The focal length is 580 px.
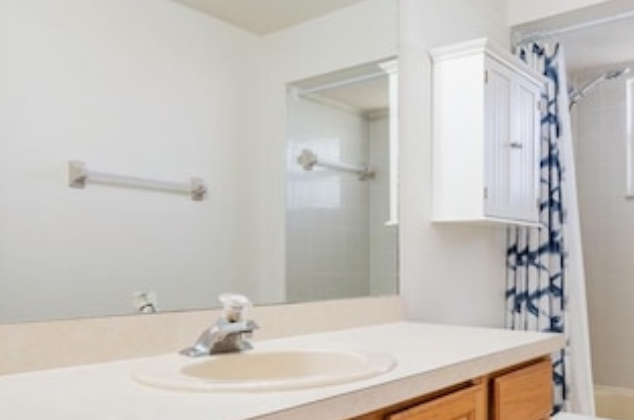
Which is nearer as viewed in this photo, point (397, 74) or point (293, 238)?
point (293, 238)

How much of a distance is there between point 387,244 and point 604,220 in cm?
180

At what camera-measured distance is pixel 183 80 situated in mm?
1483

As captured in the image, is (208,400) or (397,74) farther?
(397,74)

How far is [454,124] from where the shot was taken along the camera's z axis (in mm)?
2058

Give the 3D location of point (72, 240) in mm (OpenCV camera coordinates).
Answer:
(-466, 69, 1268)

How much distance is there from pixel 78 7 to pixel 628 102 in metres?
2.76

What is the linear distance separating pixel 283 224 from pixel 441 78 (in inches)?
34.3

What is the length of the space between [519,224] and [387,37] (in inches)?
32.9

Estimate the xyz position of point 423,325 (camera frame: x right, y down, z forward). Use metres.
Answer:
(0.35, 0.37, 1.82)

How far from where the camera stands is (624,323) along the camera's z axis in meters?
2.93

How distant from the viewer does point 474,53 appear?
2025mm

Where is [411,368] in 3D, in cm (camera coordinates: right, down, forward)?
(18, 30, 107)

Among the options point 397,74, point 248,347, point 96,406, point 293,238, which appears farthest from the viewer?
point 397,74

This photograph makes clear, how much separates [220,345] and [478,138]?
1.17 meters

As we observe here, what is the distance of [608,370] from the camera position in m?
2.96

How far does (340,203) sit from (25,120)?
0.86 m

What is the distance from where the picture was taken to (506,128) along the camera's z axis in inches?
83.3

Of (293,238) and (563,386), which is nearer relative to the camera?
(293,238)

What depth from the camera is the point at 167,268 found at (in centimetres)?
139

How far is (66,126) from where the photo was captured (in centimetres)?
128

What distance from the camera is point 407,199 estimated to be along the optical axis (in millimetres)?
2010

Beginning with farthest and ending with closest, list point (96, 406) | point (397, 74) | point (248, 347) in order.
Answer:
1. point (397, 74)
2. point (248, 347)
3. point (96, 406)
